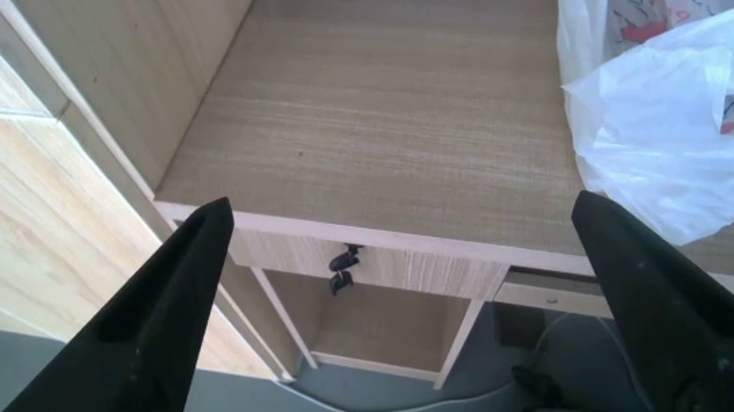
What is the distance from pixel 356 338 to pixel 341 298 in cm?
9.1

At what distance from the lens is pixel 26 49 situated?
25.3cm

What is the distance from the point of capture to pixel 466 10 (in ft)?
1.685

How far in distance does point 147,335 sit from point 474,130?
0.370 metres

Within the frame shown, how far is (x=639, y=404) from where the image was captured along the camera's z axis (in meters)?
0.895

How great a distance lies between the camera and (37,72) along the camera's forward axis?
0.858ft

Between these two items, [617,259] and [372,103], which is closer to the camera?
[617,259]

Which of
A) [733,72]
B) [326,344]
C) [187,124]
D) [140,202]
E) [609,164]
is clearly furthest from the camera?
[326,344]

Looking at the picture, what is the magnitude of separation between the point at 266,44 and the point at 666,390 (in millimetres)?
484

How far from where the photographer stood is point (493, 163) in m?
0.387

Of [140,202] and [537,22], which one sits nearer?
[140,202]

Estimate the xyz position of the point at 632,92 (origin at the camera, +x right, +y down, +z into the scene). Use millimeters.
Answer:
(160, -68, 272)

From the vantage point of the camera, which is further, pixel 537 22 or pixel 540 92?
pixel 537 22

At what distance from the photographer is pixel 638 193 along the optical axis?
32.6 cm

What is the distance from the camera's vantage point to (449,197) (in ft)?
1.206

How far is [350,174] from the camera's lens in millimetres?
383

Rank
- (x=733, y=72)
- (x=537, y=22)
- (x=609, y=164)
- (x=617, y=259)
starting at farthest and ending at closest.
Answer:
(x=537, y=22)
(x=609, y=164)
(x=733, y=72)
(x=617, y=259)

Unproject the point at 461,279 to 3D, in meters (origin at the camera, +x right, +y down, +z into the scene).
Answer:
(0.093, 0.073, 0.436)

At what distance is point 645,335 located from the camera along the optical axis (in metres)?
0.093

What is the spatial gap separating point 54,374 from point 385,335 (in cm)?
84.6

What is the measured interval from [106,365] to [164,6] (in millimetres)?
369

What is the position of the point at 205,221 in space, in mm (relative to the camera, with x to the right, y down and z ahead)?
(-41, 4, 112)

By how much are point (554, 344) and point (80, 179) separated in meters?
0.954
